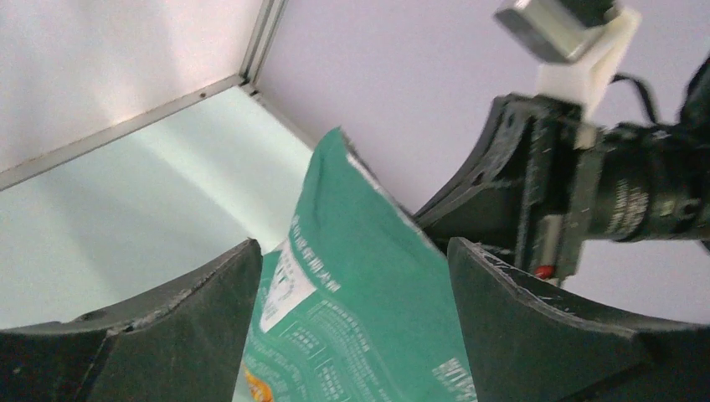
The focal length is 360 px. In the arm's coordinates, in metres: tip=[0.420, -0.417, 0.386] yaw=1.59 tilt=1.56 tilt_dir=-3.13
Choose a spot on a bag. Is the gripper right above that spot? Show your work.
Bag: pixel (368, 301)
Spot straight below the gripper: (201, 396)
Gap right in the image: about 0.049 m
Gap up in the image: about 0.012 m
Image right, in the arm's axes = (cos(yaw), sin(yaw)) = (cos(1.59), sin(1.59)) = (-0.019, 1.000)
Image up, in the arm's axes = (-sin(yaw), cos(yaw)) = (-1.000, -0.019)
Move = gap right * image right + gap up * image up = 0.049 * (-0.019, 1.000) + 0.012 * (-1.000, -0.019) = (-0.013, 0.049) m
Target = tip + move = (0.420, -0.417) + (-0.013, 0.049) = (0.407, -0.368) m
Length of the move = sqrt((-0.013)^2 + 0.049^2) = 0.051 m
Lined up (within 0.02 m)? 0.051 >= 0.02, so no
